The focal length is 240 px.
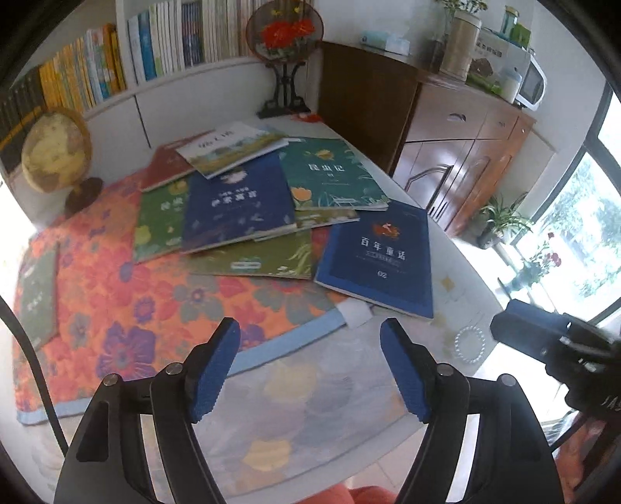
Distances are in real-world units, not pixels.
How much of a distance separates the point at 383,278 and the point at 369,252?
4.3cm

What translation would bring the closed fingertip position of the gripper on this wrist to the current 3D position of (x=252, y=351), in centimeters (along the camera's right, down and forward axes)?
(-6.1, 6.8, 11.6)

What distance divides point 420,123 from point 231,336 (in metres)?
0.520

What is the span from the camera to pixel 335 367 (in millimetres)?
244

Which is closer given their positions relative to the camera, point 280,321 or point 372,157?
point 280,321

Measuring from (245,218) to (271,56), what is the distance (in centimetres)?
47.9

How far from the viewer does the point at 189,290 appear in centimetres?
28.0

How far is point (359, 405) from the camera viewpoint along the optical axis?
22.2cm

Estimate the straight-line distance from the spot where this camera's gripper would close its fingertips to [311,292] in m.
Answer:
0.161

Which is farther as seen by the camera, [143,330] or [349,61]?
[349,61]

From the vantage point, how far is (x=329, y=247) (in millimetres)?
315

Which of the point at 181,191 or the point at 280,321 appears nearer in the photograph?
the point at 280,321

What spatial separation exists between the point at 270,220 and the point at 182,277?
0.143 meters

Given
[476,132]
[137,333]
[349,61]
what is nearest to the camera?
[137,333]

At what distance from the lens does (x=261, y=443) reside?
19.2 cm

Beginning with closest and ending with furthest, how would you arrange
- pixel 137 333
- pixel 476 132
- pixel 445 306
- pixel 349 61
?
1. pixel 137 333
2. pixel 445 306
3. pixel 349 61
4. pixel 476 132

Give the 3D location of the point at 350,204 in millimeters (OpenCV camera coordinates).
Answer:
(66, -84, 362)

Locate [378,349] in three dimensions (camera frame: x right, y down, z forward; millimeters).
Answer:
(83, 107, 257)

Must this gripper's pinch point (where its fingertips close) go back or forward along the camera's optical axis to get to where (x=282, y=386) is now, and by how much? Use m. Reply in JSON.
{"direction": "forward", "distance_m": 0.098}

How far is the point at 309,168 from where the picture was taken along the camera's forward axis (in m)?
0.397

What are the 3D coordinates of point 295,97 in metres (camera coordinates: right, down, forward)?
(-0.036, -0.468, 0.576)

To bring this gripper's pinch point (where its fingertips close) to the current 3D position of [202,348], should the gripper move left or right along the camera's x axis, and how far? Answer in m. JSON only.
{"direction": "left", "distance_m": 0.044}

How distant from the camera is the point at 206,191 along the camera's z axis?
35.3 cm

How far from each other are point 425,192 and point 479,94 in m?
0.372

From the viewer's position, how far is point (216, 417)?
0.201m

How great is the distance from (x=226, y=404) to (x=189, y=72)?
0.673 meters

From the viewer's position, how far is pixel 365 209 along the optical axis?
37.1 cm
